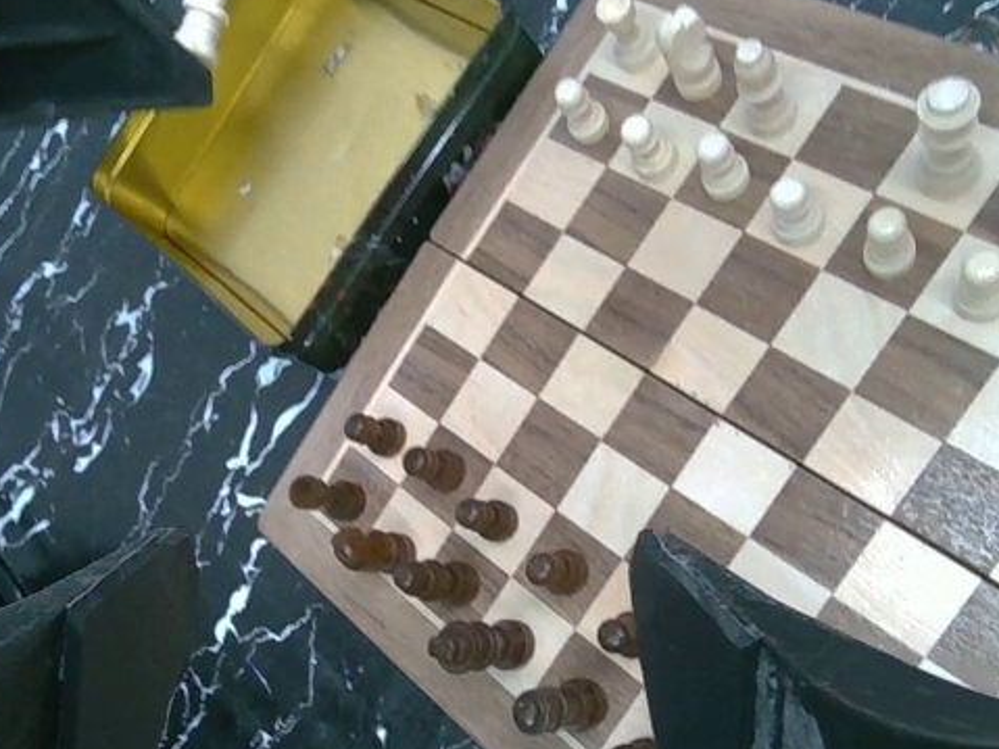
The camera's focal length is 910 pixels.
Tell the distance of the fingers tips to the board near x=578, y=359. 19.8 cm
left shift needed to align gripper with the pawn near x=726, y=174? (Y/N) N
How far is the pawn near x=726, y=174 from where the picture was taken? 30.8 cm
